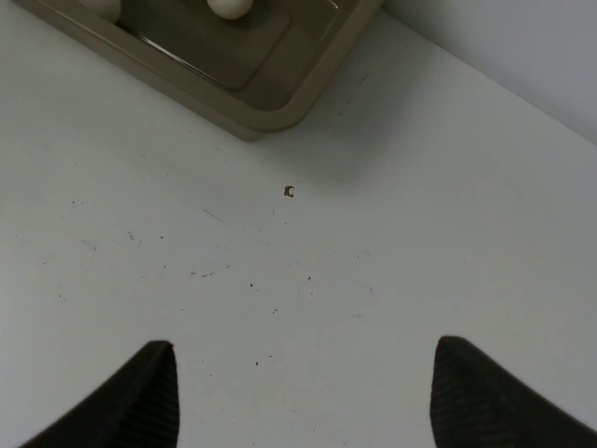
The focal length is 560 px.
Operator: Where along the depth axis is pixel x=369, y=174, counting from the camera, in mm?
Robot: Estimated at 475 millimeters.
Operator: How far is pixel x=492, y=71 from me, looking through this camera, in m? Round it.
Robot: It's 0.54 meters away.
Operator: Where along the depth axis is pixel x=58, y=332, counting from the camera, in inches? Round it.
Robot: It's about 15 inches away.
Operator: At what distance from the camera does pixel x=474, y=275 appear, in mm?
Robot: It's roughly 465 millimeters from the lens.
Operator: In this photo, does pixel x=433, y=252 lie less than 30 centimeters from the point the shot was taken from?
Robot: no
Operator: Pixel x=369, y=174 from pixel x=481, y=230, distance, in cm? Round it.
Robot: Roughly 11 centimeters.
